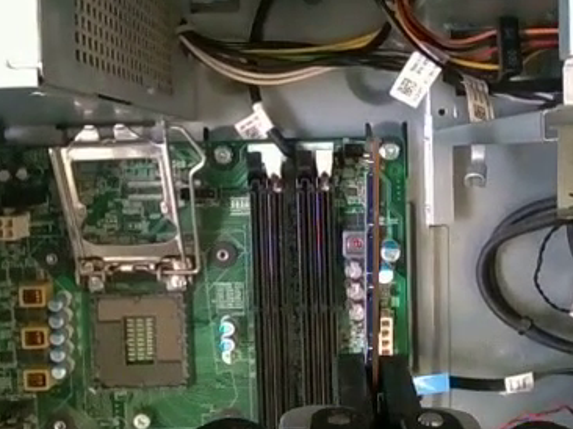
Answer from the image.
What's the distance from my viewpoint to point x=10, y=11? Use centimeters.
12.6

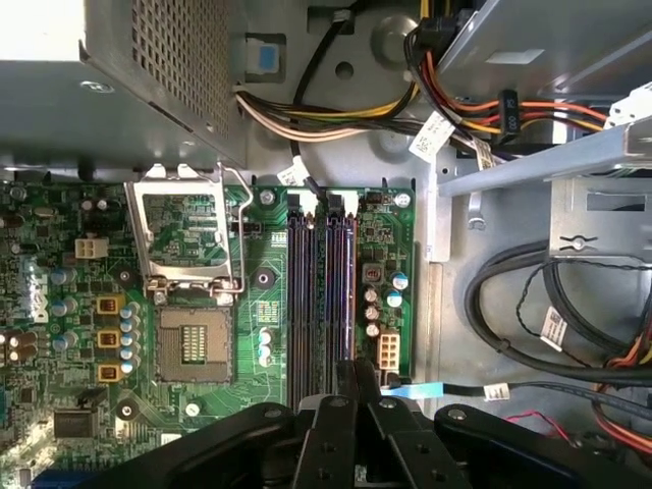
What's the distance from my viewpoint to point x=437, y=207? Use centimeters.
21.9

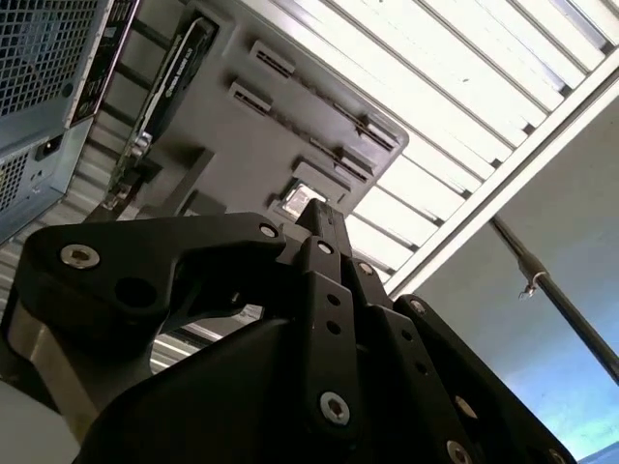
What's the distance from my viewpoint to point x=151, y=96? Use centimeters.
25.9

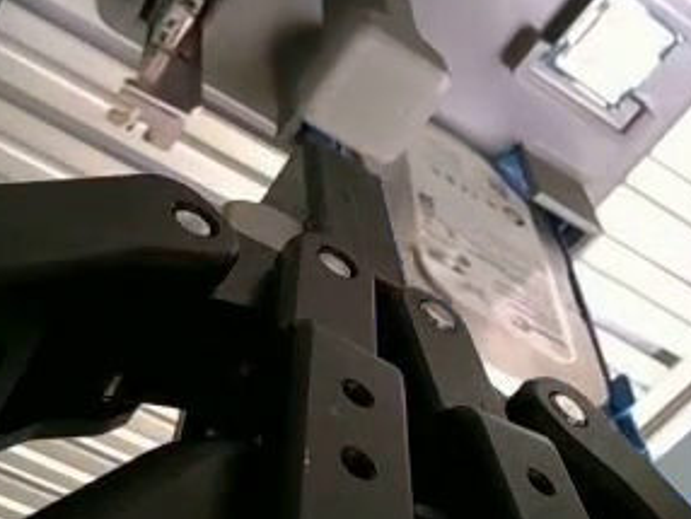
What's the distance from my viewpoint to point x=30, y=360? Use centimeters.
9.7

